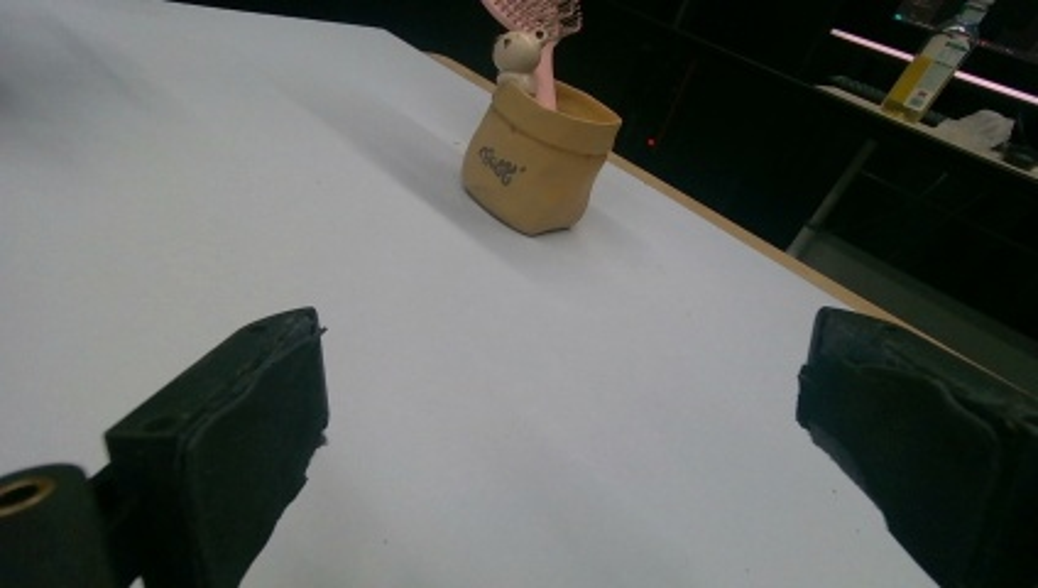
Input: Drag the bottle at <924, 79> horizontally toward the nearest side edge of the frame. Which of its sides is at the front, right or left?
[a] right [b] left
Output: a
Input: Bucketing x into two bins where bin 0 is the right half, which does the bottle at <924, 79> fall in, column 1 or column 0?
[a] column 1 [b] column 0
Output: b
